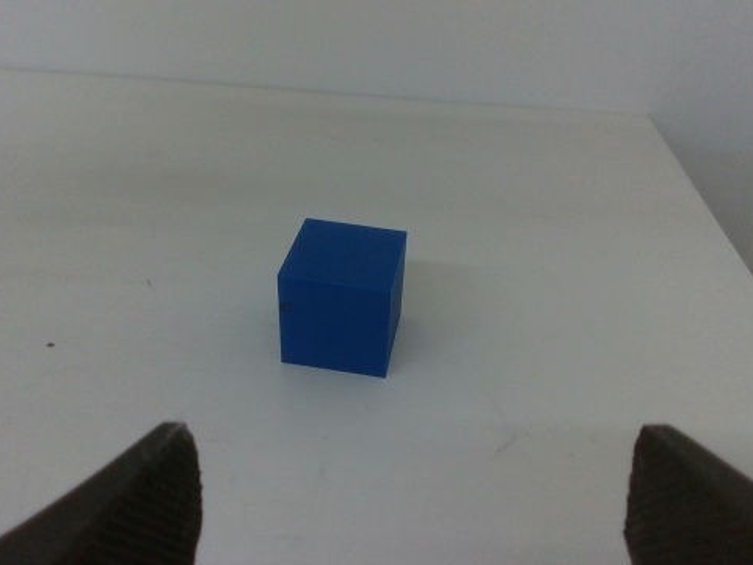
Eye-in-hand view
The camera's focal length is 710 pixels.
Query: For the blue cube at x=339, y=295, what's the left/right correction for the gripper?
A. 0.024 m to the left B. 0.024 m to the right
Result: A
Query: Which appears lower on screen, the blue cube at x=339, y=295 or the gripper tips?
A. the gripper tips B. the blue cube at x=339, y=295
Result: A
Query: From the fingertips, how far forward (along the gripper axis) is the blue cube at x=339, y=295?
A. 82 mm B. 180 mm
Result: B
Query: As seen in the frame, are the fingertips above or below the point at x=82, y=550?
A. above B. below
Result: A
